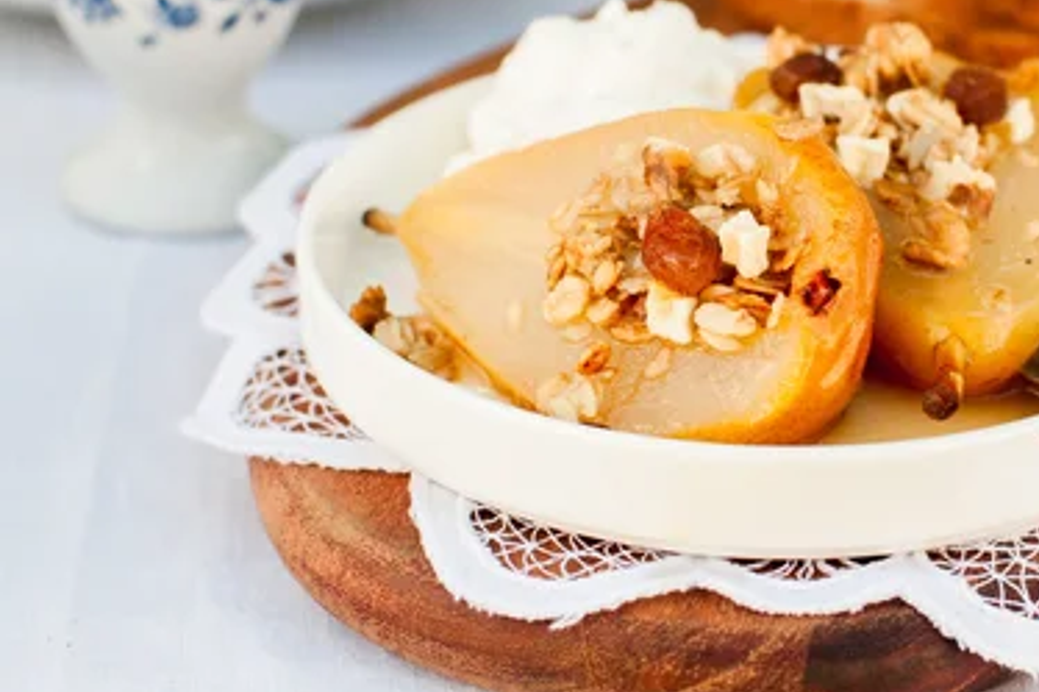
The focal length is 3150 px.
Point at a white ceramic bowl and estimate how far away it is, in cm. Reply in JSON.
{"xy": [723, 473], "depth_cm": 49.0}
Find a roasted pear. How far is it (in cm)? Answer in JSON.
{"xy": [657, 276], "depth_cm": 51.3}
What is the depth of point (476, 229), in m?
0.540
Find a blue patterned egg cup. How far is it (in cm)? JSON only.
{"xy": [173, 43], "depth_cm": 63.3}
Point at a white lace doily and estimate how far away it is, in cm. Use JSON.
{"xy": [976, 596], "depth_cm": 49.9}
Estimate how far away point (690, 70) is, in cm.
57.1
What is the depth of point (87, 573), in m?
0.534
